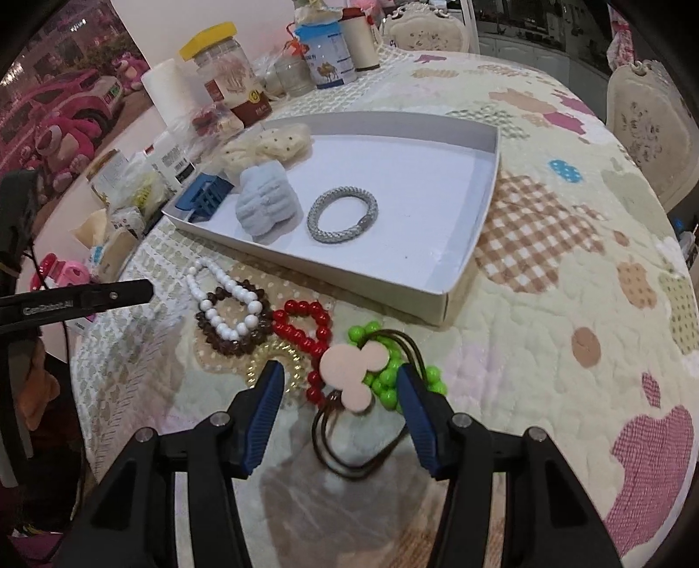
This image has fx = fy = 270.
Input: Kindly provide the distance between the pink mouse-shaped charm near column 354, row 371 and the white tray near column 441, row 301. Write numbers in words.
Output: six centimetres
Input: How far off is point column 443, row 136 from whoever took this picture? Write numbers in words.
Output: twenty-three centimetres
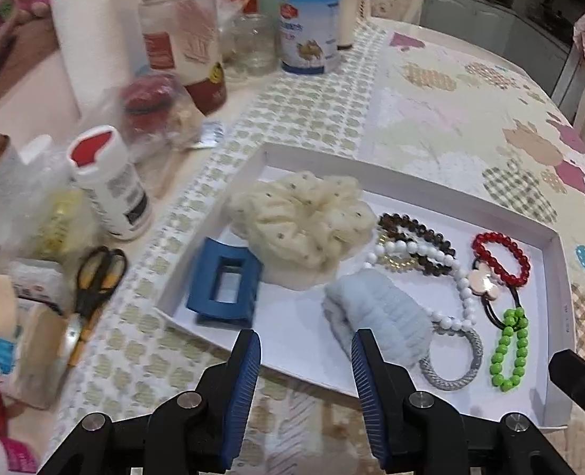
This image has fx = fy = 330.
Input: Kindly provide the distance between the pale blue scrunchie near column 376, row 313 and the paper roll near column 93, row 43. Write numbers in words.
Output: forty-one centimetres
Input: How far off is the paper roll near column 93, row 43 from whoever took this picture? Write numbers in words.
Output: twenty-eight centimetres
